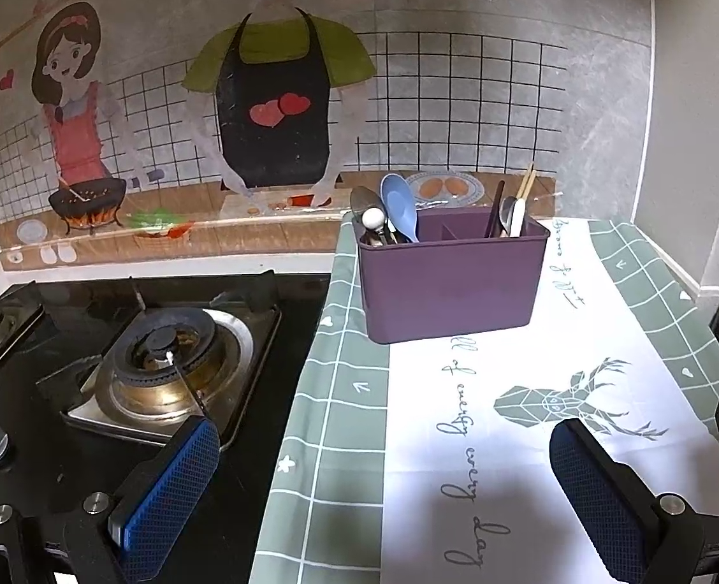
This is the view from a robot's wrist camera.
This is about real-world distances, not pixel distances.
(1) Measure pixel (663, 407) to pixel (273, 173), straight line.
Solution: Somewhere around 555 mm.
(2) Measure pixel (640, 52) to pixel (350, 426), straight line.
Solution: Somewhere around 608 mm.
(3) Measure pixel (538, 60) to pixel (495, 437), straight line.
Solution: Somewhere around 458 mm.
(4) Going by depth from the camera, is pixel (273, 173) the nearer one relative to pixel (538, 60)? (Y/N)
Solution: N.
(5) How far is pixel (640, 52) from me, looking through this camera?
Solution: That's 369 mm.
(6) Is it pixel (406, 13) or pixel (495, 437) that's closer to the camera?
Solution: Pixel (495, 437) is in front.
